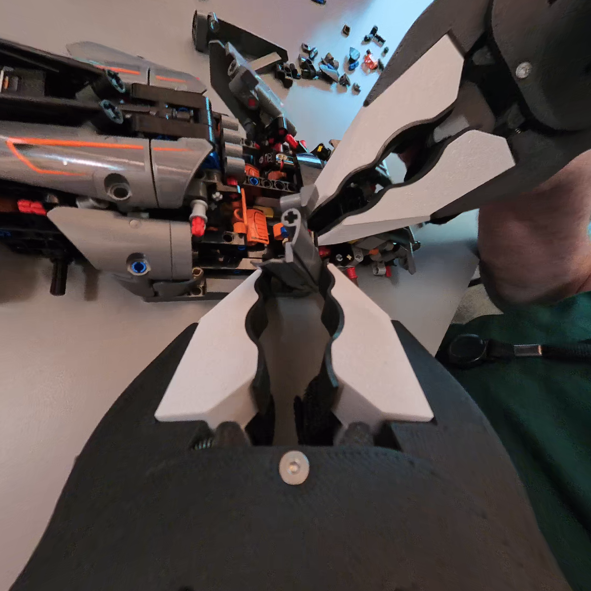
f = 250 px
camera proximity the point at (568, 225) vs the point at (439, 582): the point at (439, 582)
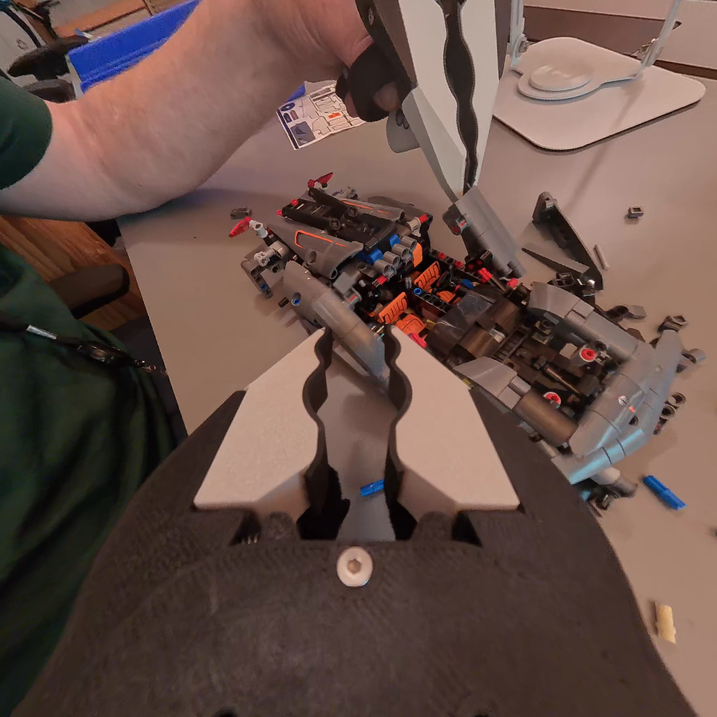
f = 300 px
camera proximity the point at (30, 67) vs the point at (100, 209): the point at (100, 209)
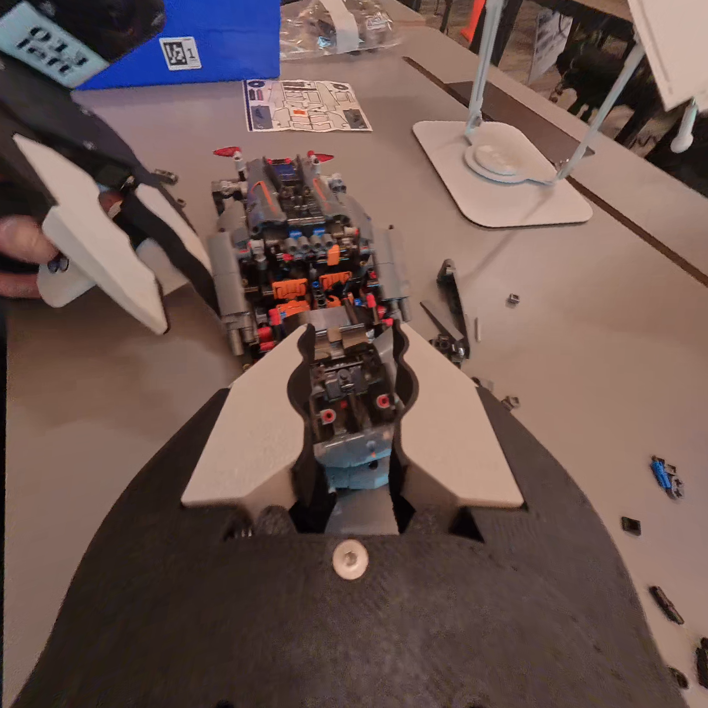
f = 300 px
camera proximity the point at (278, 198) vs the point at (94, 648): the point at (94, 648)
